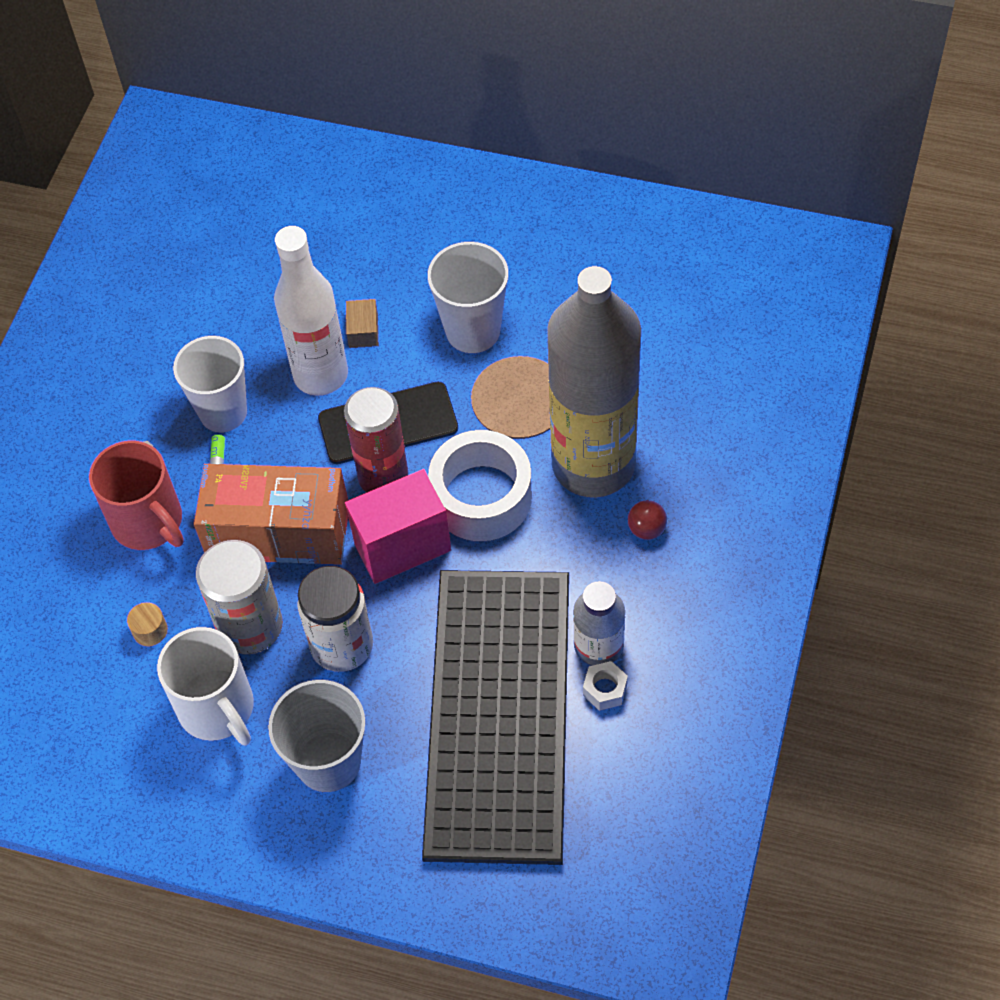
1. Is the box seen at [275, 511] located more distant from the camera compared to the spot at pixel [438, 968]?
no
2. Is the can seen at [240, 595] located more distant from the camera compared to the spot at pixel [183, 196]?
no
3. Is the spot at pixel [428, 777] located more distant from the camera compared to the spot at pixel [245, 203]?
no
4. Distance, the spot at pixel [311, 334] to the box seen at [275, 511]? (Unit: metres)
0.19
5. depth from camera for the spot at pixel [634, 575]
(Unit: metres)
1.85
6. Using depth, how far is the can seen at [240, 595] from the spot at pixel [245, 203]? (Unit: metres)
0.58
